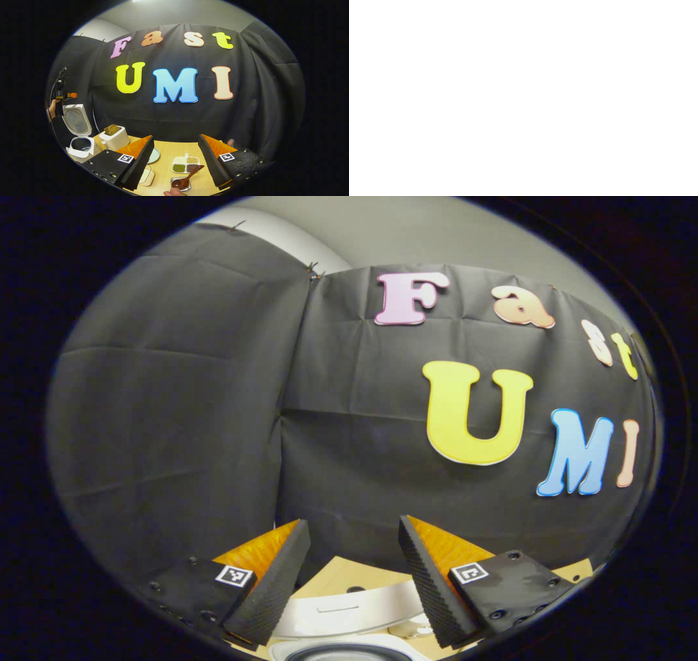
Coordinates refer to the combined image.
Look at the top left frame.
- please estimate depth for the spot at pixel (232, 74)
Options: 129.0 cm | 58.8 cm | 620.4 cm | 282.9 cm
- 58.8 cm
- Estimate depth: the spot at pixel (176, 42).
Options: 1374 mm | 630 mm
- 630 mm
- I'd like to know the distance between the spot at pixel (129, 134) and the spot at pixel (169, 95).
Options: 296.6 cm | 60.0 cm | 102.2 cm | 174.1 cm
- 60.0 cm
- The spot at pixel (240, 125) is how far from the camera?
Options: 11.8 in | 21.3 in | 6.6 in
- 21.3 in
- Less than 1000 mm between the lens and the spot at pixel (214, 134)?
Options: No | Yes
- Yes
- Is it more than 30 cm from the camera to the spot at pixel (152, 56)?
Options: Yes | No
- Yes
